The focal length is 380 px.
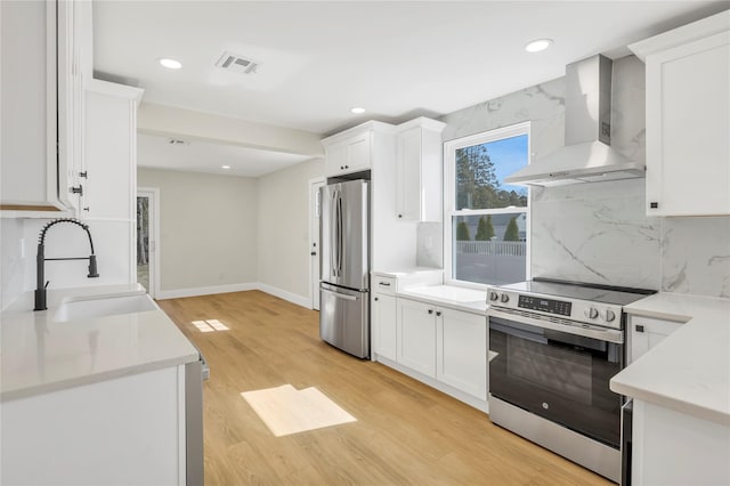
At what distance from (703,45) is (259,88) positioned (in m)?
2.89

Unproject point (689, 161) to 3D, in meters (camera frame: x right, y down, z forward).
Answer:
(1.73, -0.44, 2.03)

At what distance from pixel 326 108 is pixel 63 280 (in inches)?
101

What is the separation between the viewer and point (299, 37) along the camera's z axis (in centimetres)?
233

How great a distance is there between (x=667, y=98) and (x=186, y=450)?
284 centimetres

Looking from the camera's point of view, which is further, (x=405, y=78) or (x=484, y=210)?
(x=484, y=210)

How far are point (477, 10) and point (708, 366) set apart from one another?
6.29ft

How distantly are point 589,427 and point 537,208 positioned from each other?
160 centimetres

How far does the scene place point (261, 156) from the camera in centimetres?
597

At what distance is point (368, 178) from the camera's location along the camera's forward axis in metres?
4.06

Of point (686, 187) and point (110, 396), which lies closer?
point (110, 396)

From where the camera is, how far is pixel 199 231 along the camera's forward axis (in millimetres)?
7578

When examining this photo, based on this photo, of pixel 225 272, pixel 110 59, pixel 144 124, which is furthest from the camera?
pixel 225 272

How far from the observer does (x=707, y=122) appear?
196 cm

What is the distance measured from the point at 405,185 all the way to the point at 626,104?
194 cm

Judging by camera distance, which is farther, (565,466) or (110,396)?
(565,466)

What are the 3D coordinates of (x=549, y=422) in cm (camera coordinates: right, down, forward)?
(113, 110, 232)

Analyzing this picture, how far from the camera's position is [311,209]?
6.24 meters

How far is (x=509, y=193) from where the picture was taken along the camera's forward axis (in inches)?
131

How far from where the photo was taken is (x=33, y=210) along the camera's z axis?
1207 millimetres

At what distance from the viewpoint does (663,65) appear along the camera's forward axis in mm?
2107

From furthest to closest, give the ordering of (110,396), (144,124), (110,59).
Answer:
(144,124)
(110,59)
(110,396)

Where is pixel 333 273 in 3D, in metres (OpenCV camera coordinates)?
(-0.35, 0.33, 4.18)
